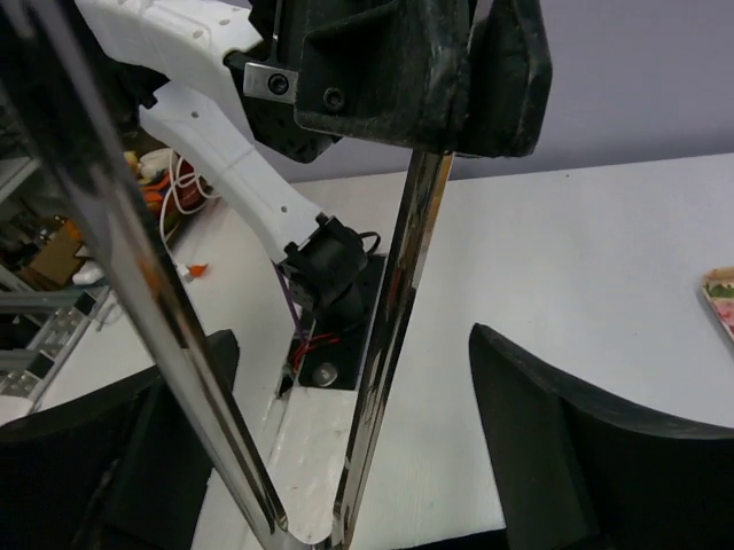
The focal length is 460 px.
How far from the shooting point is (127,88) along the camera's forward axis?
39.9cm

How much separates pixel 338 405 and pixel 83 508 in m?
0.437

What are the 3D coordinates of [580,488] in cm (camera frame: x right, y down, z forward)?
(3.3, 3.3, 7.1)

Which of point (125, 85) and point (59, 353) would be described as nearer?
point (125, 85)

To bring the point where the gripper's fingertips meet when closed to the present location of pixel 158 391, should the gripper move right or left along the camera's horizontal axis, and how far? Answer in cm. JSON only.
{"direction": "left", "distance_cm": 3.8}

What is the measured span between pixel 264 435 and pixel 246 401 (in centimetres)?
5.5

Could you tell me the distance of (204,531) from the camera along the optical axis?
44.9 cm

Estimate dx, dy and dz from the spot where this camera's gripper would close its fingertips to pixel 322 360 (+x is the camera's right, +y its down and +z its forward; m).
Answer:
(-0.049, 0.077, 0.385)

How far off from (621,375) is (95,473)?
458 mm

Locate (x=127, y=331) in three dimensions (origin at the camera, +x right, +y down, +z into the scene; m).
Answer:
(-0.360, 0.080, 0.672)

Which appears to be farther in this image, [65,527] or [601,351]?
[601,351]

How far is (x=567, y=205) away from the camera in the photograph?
0.587 metres

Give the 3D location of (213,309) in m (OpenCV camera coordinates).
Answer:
(-0.224, 0.046, 0.652)

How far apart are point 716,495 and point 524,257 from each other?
1.736 ft

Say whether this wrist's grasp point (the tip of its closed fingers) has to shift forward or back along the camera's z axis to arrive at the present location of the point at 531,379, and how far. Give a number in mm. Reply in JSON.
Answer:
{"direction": "back", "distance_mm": 54}

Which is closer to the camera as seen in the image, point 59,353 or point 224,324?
point 224,324

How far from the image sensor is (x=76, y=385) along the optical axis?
2.062 ft

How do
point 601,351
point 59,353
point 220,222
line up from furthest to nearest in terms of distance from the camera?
point 220,222 > point 59,353 > point 601,351

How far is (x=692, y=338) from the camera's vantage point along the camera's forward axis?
0.430 metres

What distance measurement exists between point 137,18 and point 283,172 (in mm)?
482

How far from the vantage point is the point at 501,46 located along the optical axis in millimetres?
71

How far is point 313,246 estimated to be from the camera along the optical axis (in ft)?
1.524

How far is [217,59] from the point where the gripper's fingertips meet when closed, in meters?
0.224

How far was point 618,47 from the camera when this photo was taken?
0.537 metres

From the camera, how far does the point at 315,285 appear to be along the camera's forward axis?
1.530 feet

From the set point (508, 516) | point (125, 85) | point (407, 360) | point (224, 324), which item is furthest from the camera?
point (224, 324)

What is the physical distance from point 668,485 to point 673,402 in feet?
1.404
